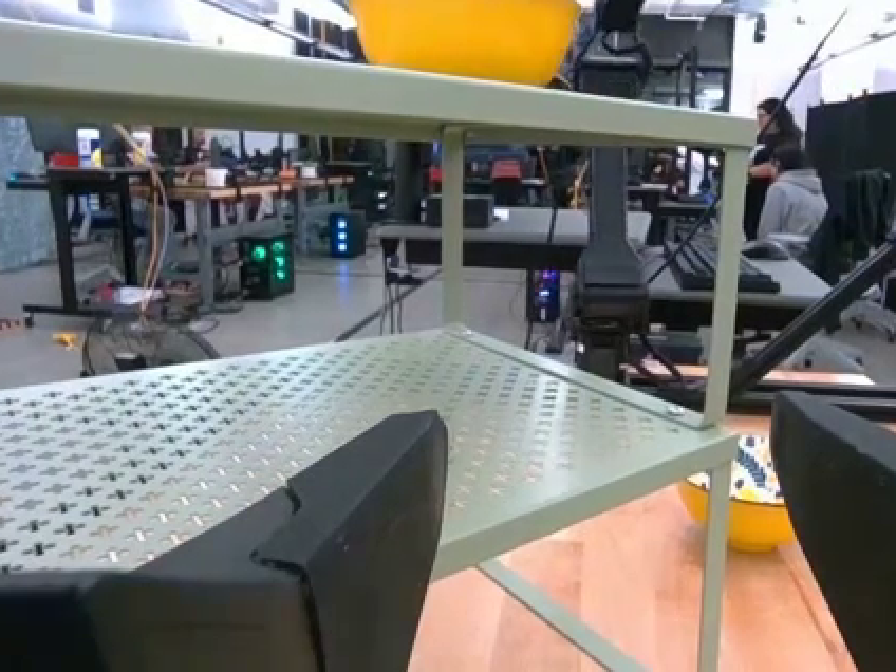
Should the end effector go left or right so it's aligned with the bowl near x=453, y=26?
Left, no doubt.
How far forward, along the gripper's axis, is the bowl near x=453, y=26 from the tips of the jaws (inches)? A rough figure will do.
9 in more.
